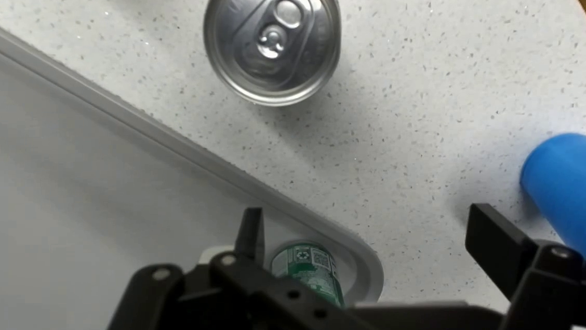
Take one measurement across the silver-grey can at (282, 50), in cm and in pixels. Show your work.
Actual size: about 5.2 cm
Opposite edges: (207, 50), (339, 50)
Size in the image = 339 - 207 = 132 px
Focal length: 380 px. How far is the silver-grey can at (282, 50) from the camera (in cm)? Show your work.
Distance from the camera = focal length * actual size / size in the image = 380 * 5.2 / 132 = 15.0 cm
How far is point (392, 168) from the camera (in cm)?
29.0
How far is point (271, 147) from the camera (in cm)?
28.0
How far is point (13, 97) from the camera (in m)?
0.258
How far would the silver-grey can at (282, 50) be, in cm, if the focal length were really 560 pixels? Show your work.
Distance from the camera = focal length * actual size / size in the image = 560 * 5.2 / 132 = 22.1 cm
